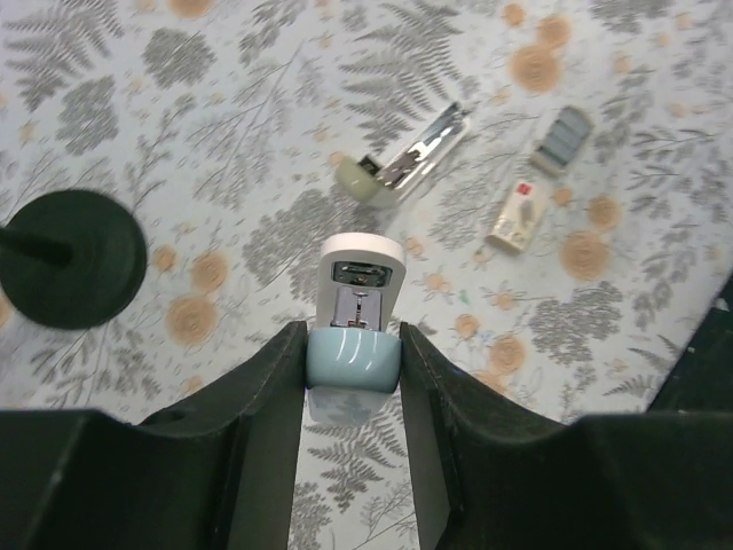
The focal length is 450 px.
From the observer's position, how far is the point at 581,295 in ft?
1.20

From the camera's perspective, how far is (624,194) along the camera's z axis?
1.248ft

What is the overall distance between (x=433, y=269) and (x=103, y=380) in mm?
276

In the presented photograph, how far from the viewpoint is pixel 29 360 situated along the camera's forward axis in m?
0.35

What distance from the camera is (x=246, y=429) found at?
0.225 ft

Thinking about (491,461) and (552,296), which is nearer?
(491,461)

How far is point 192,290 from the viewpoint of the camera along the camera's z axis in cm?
36.1

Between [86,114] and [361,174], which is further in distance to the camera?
[86,114]

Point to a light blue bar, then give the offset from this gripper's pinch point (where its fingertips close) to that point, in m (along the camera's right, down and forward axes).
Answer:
(353, 359), offset (0.000, 0.004, -0.026)

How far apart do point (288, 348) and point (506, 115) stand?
1.146 feet

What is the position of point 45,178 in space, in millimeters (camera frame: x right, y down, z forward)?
(-261, -84, 372)

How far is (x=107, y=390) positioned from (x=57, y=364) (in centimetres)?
4.5

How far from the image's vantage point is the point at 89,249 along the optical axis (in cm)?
34.7

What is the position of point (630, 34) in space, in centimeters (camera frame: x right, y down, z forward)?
(24.7, -22.1, 40.2)

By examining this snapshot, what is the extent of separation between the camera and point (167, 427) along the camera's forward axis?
66mm

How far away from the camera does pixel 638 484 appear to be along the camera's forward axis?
1.20 inches

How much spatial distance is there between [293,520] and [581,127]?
392 millimetres

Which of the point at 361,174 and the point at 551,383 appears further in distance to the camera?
the point at 551,383
